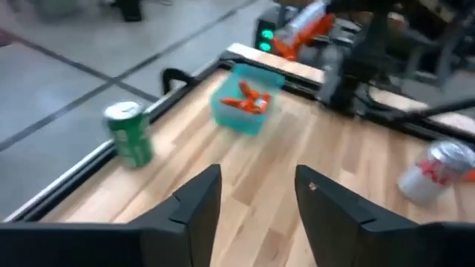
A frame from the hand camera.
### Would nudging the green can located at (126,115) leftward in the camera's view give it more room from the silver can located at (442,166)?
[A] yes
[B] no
A

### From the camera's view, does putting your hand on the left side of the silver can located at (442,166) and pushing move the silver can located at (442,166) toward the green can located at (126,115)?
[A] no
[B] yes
A

